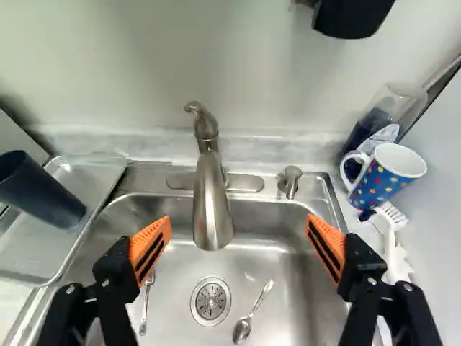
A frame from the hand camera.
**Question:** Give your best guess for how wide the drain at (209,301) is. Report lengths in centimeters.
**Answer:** About 11.5 cm

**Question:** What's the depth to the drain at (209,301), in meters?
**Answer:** About 0.478 m

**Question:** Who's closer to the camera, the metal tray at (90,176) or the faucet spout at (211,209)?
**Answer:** The faucet spout

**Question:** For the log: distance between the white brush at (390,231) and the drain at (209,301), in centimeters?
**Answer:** About 47.2 cm

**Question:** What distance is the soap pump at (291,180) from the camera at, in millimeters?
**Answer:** About 418 mm

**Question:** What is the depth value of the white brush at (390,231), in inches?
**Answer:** About 13.7 in

